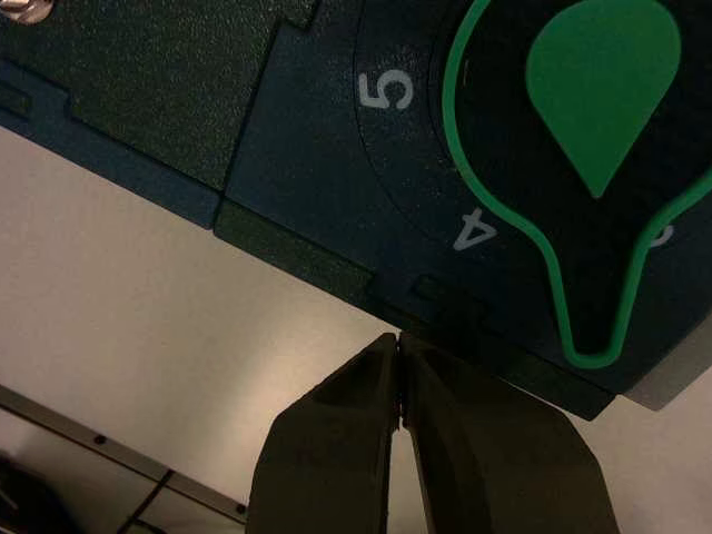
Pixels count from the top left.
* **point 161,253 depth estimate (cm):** 22.5
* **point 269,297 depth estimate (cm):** 22.2
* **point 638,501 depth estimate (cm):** 22.6
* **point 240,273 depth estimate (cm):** 22.0
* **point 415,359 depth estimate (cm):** 11.4
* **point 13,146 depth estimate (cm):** 21.6
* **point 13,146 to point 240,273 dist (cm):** 11.6
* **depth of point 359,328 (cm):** 21.9
